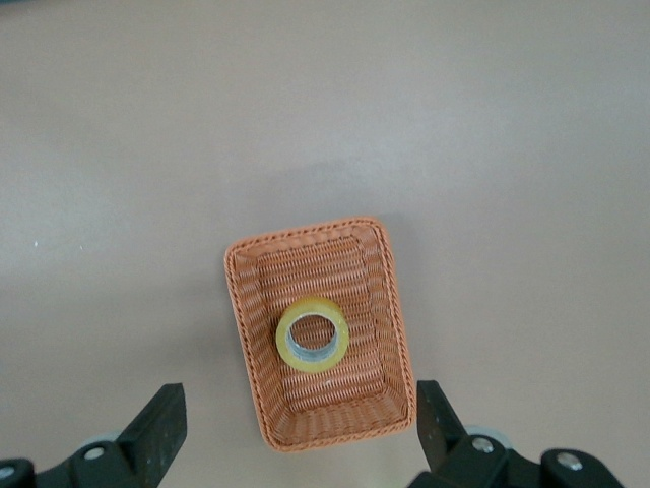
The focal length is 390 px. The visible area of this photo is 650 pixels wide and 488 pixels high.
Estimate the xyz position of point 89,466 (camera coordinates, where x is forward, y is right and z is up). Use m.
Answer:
(0.098, -0.060, -0.055)

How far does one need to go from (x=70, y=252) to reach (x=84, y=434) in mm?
311

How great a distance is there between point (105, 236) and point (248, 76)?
34.2 cm

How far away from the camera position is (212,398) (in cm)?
65.8

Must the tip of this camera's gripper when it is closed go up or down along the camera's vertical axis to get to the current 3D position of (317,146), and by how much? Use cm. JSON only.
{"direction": "up", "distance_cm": 21.5}

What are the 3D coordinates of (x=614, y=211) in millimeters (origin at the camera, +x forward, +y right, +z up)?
(628, 464, 54)

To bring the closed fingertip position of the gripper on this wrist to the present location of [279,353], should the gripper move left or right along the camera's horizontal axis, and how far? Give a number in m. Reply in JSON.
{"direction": "left", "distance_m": 0.063}

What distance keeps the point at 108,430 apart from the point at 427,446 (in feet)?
2.326

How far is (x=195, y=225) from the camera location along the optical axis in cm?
62.9

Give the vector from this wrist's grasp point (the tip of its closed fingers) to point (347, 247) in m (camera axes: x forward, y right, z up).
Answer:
(0.466, 0.043, 0.057)

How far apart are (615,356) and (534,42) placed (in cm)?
52.8

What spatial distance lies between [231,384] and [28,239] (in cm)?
40.4

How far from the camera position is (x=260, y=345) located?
619 mm

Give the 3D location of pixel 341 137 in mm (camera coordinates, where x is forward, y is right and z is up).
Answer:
(616, 22, 169)

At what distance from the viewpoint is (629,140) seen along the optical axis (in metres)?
0.616

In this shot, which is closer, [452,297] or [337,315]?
[337,315]

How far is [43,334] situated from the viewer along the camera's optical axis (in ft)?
2.117

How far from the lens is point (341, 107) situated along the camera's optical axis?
0.611 meters

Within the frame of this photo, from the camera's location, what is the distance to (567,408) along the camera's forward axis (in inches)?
26.07

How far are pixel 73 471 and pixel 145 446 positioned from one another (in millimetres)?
22

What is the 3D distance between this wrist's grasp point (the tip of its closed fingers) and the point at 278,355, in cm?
50.3

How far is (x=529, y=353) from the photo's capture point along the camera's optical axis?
0.652 metres

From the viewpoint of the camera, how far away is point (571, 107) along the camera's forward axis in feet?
2.003

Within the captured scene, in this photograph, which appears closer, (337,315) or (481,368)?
(337,315)
